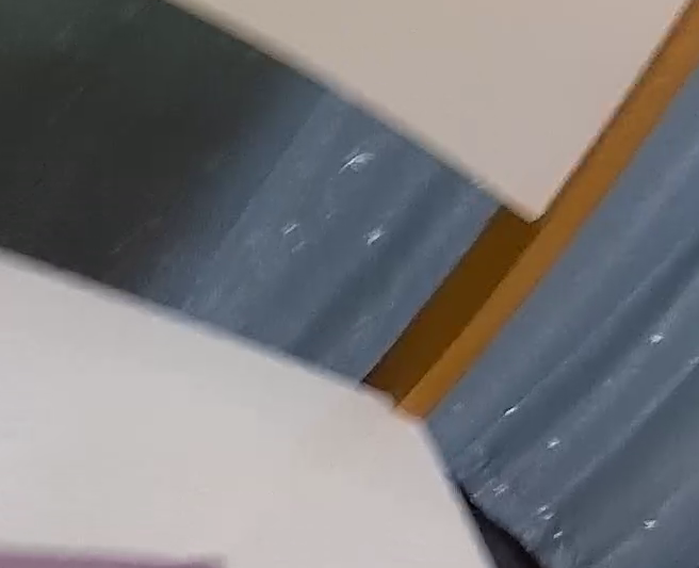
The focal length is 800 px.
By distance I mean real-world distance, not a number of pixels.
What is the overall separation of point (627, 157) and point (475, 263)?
11.6 cm

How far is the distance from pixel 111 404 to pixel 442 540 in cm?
20.1

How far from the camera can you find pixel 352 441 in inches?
16.87

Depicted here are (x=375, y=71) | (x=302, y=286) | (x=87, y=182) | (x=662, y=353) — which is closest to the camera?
(x=375, y=71)

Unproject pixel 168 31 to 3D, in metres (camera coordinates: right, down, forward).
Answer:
(-0.142, -0.217, 0.634)

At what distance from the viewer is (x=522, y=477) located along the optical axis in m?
1.276

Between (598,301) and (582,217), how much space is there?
64.4 cm

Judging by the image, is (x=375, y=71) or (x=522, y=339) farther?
(x=522, y=339)

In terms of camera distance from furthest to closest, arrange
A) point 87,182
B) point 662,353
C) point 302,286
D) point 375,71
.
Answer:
point 662,353 > point 302,286 > point 87,182 > point 375,71

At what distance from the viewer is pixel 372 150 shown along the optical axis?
0.822 m

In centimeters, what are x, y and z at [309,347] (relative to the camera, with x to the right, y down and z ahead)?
(-4.9, 7.8, 96.7)

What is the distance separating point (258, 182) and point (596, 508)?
84.1 centimetres

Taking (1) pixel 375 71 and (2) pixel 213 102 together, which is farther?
(2) pixel 213 102

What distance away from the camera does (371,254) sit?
2.990ft

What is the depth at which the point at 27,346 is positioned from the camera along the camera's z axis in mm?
308

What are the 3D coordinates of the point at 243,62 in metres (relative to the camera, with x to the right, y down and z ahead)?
(-0.086, -0.198, 0.681)

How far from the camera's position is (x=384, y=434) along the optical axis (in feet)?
1.510

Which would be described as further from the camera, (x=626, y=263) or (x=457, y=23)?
(x=626, y=263)

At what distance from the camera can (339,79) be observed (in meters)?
0.369

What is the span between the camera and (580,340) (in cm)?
111.7

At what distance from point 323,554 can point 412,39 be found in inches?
9.56

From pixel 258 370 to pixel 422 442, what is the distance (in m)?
0.130

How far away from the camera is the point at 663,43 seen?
0.427 m
